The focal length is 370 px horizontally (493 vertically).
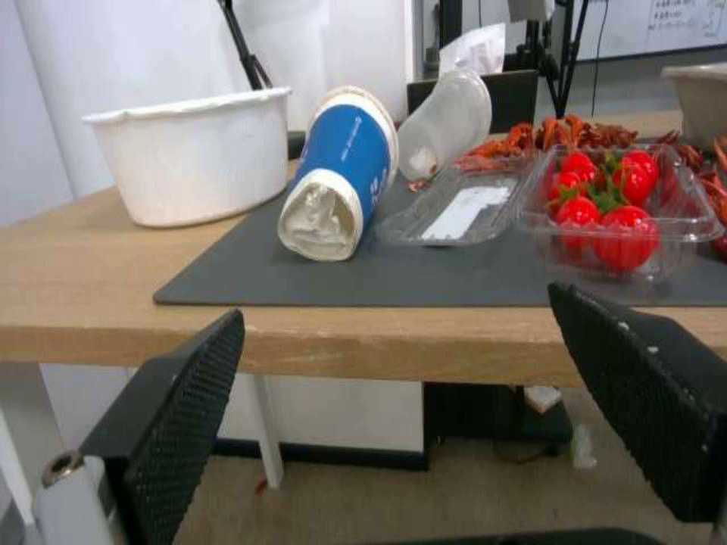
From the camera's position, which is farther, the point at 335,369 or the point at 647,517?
the point at 647,517

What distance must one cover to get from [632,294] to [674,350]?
0.153 meters

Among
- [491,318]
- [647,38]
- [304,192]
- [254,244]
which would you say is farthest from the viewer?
[647,38]

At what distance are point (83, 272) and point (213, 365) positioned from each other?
319 millimetres

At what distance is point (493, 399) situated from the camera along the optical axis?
121.1 centimetres

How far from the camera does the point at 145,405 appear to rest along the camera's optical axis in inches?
2.98

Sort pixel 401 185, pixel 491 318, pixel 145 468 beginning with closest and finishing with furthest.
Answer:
pixel 145 468, pixel 491 318, pixel 401 185

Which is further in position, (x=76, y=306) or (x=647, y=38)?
(x=647, y=38)

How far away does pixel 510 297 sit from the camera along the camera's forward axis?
21.5cm

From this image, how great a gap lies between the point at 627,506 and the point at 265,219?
1.097m

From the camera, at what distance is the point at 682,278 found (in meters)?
0.209

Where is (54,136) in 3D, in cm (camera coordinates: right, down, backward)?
(-78.1, -26.3, -92.0)

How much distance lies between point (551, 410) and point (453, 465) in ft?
1.125

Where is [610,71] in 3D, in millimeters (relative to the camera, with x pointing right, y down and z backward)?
(1582, -976, -2330)

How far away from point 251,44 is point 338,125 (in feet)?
2.087

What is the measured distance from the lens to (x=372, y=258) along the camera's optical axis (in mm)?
280

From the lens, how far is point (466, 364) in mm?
194

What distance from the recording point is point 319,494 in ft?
3.593

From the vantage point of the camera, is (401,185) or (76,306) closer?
(76,306)

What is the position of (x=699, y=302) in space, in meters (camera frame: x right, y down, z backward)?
(0.176, 0.011, -0.191)

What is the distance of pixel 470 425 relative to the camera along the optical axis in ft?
3.744

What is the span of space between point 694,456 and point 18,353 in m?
0.375

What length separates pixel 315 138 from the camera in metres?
0.305
